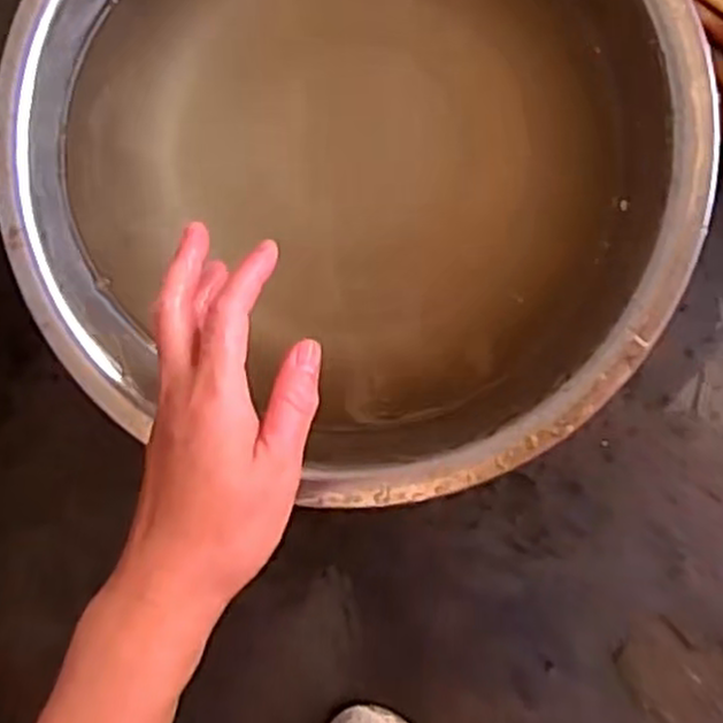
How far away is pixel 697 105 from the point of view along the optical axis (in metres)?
0.38

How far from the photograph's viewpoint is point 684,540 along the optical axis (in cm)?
55.6

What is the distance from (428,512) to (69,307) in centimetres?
27.1

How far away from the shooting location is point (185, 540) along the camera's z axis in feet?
1.13

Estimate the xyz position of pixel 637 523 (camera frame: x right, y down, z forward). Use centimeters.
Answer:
(17.1, 9.3, 55.7)

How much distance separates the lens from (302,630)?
1.952ft

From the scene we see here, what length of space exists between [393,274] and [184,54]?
198 mm

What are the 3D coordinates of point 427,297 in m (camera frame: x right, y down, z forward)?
(0.042, -0.047, 0.539)

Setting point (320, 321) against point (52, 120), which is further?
point (320, 321)

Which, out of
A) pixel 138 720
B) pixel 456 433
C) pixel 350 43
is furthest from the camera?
pixel 350 43

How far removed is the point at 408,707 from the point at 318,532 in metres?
0.13

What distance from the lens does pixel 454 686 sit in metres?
0.60

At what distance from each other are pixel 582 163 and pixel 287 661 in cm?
37.9

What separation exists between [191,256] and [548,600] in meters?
0.34

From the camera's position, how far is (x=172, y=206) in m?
0.51

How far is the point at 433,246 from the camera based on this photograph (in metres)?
0.53

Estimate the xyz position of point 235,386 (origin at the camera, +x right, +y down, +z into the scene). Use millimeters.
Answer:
(-55, 7, 357)

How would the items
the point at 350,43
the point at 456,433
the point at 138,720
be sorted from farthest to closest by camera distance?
the point at 350,43 > the point at 456,433 > the point at 138,720

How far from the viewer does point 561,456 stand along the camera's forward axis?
0.55 metres

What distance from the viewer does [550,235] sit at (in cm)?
51.6

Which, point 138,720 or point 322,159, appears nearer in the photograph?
point 138,720

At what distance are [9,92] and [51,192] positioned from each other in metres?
0.06

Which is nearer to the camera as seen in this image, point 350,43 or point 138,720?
point 138,720
